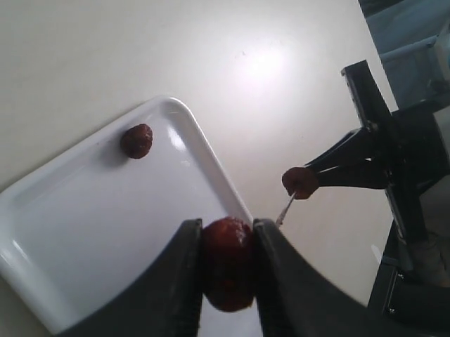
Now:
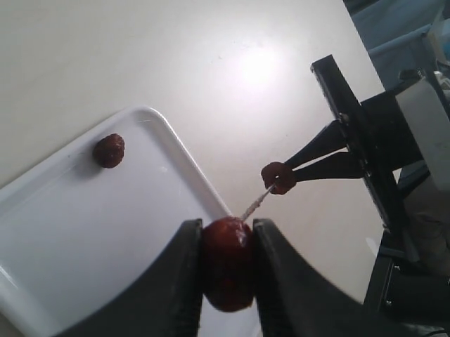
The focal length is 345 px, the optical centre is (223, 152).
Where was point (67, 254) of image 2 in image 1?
[92, 245]
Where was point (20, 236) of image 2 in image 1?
[46, 223]
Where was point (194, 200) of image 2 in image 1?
[214, 197]
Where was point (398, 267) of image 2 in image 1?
[401, 276]
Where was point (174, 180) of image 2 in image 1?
[196, 175]
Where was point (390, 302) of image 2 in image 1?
[393, 310]
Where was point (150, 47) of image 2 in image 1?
[178, 37]
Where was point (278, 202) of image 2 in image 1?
[292, 204]
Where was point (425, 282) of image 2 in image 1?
[429, 292]
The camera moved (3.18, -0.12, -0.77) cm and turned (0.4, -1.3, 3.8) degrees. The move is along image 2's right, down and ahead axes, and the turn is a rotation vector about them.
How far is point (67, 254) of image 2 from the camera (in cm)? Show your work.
Match in image 1: (92, 245)
Lens distortion: small
Without the rotation = (92, 245) rotated by (-0.4, 1.3, -3.8) degrees = (107, 255)
Disparity in x = 107 - 67 = 40 px
Pixels from centre = 107 - 223 = -116 px
Depth = (focal length * move right - pixels from centre * move ahead) / disparity = (345 * 3.18 - (-116) * (-0.77)) / 40 = (1097.1 - 89.32) / 40 = 1007.78 / 40 = 25.2 cm
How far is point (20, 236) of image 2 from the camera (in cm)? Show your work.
Match in image 1: (46, 223)
Lens distortion: small
Without the rotation = (46, 223) rotated by (-0.4, 1.3, -3.8) degrees = (61, 236)
Disparity in x = 61 - 20 = 41 px
Pixels from centre = 61 - 223 = -162 px
Depth = (focal length * move right - pixels from centre * move ahead) / disparity = (345 * 3.18 - (-162) * (-0.77)) / 41 = (1097.1 - 124.74) / 41 = 972.36 / 41 = 23.7 cm
